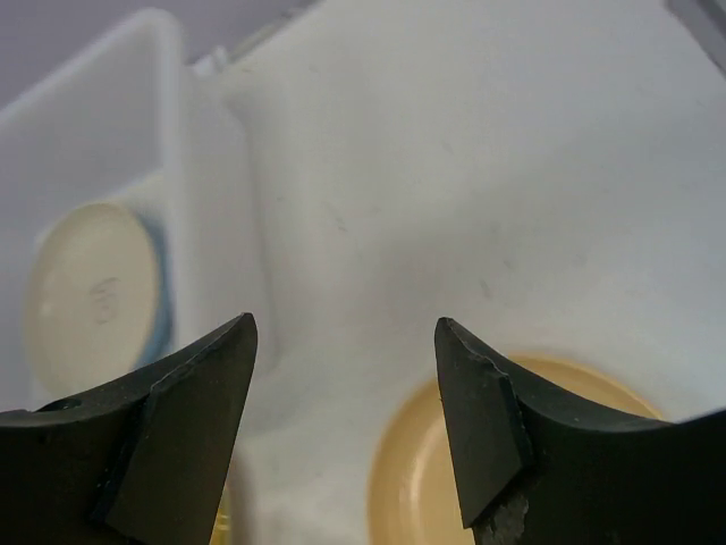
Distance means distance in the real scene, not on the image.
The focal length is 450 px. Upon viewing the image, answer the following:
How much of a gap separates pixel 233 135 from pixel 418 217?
0.618 ft

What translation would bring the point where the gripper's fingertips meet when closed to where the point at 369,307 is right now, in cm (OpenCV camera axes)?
(1.1, 0.5, 20.5)

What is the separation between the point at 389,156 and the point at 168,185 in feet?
0.58

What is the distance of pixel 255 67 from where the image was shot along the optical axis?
462 millimetres

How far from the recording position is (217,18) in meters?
0.45

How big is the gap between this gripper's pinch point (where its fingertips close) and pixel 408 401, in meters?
0.18

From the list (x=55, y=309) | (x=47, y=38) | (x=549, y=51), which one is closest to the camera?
(x=549, y=51)

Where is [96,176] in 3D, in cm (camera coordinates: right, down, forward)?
(-28.7, -11.0, 47.3)

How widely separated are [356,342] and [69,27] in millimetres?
400

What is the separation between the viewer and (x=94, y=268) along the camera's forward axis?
0.47m

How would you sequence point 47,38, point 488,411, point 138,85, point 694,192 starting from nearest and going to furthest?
point 488,411
point 694,192
point 138,85
point 47,38

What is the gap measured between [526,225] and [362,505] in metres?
0.24

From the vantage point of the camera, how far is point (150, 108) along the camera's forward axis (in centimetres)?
40.0

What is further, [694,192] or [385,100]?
[385,100]

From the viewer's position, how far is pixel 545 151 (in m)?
0.32

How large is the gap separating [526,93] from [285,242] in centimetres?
23.2

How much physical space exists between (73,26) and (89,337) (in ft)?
0.99

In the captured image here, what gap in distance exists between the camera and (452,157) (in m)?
0.35

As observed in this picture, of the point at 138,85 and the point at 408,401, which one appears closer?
the point at 408,401

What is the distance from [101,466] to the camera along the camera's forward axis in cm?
6.3

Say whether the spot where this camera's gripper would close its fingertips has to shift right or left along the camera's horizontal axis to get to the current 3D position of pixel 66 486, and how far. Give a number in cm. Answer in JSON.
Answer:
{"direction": "left", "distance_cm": 3.2}

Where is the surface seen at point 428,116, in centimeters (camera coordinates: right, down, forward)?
(5.4, -13.5, 36.8)

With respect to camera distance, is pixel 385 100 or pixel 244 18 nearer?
pixel 385 100

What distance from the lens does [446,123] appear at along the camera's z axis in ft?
1.18

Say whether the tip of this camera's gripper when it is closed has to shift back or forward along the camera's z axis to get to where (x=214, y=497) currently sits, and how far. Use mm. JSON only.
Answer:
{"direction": "back", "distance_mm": 38}

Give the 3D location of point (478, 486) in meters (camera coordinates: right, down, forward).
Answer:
(0.025, 0.046, 0.098)

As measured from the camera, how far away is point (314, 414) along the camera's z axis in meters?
0.35
